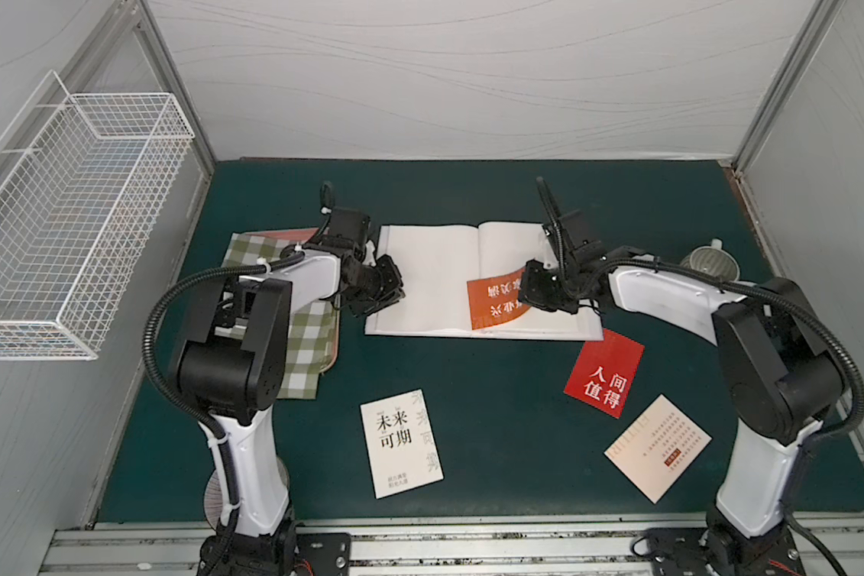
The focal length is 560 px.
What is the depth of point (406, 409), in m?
0.893
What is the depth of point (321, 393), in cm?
90.9
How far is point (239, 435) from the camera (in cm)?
55.5
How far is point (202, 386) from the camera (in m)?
0.528
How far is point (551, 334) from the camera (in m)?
0.968
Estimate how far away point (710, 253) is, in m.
1.011
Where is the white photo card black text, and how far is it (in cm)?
(403, 456), 84.4 cm
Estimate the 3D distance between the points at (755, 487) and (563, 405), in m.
0.340
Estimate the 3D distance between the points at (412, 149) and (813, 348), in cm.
87.0
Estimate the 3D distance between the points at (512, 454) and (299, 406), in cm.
34.6
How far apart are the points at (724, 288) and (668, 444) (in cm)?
40.6
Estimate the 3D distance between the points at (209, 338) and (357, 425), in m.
0.406
